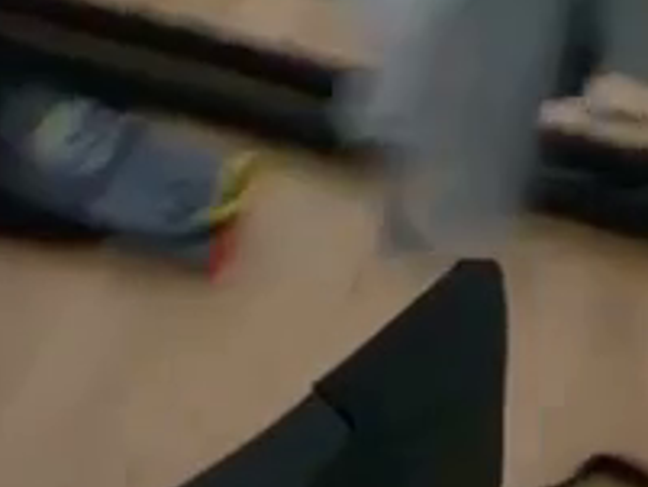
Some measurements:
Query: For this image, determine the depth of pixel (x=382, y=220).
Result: Roughly 0.620m from the viewpoint.
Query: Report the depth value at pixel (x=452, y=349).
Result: Roughly 0.083m from the viewpoint.
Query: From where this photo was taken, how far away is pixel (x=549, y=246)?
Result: Approximately 0.629m.
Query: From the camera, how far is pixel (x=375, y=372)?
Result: Around 0.080m.
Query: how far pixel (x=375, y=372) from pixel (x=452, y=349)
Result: 0.007m
